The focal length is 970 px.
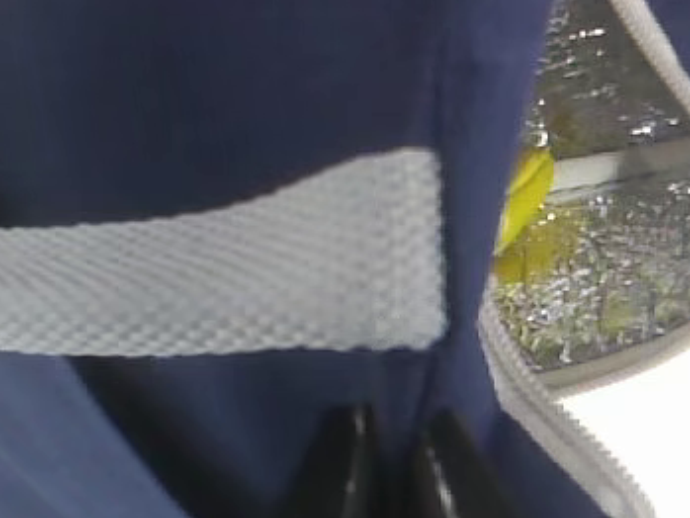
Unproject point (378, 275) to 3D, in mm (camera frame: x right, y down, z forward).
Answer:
(4, 2, 102)

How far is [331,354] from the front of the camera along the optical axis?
0.105m

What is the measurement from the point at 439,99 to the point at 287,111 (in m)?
0.019

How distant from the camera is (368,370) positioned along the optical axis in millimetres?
104

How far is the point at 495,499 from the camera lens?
9.4 cm

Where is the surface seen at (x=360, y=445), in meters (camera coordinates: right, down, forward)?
(0.002, 0.020, 0.103)

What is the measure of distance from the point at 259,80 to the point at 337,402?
3.9cm

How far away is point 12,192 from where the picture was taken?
13.1cm

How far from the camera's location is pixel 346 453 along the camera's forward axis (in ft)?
0.334

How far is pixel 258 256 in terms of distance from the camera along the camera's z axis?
10.7 centimetres

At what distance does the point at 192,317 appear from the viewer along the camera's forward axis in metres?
0.108

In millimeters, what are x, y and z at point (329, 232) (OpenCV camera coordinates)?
(-2, -3, 104)

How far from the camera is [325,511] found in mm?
92

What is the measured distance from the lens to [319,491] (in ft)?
0.312
